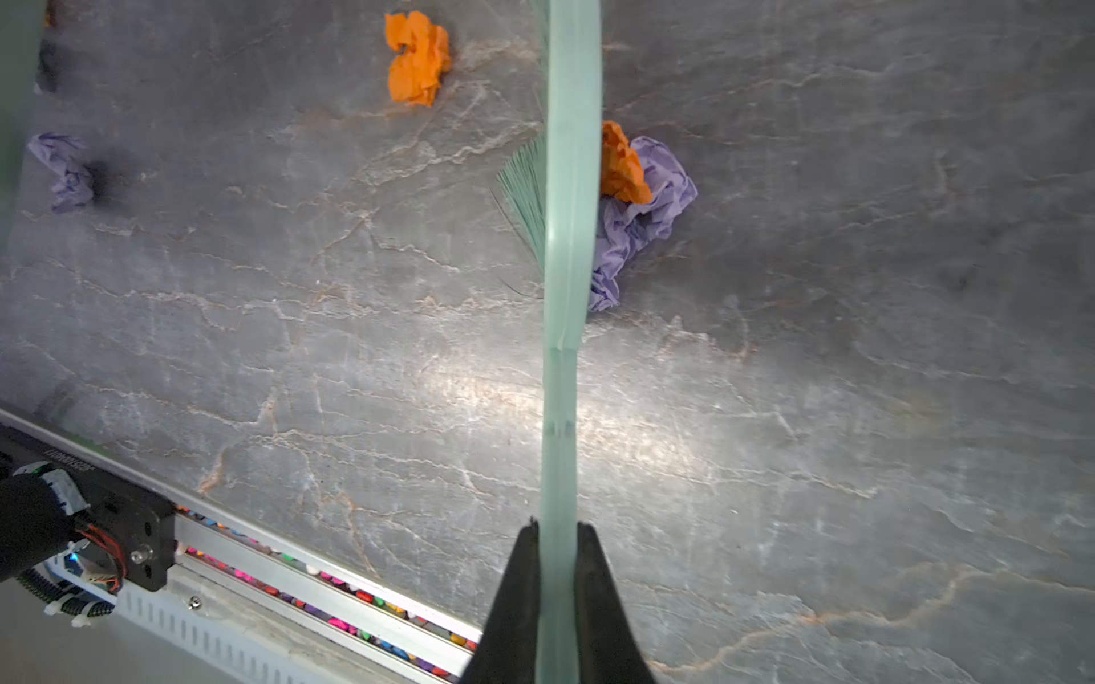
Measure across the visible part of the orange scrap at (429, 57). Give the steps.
Real span ≈ 2.7 cm
Opposite edges: (393, 60), (449, 56)
Apparent span = √((449 - 393)² + (60 - 56)²) = 56 px
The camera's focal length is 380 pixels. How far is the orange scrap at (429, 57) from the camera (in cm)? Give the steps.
Distance = focal length · real span / apparent span = 380 · 2.7 / 56 = 18.3 cm
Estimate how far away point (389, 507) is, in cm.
23.4
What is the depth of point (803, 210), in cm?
15.9
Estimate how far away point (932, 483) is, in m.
0.17
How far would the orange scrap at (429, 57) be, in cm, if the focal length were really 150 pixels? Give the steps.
Distance = focal length · real span / apparent span = 150 · 2.7 / 56 = 7.2 cm
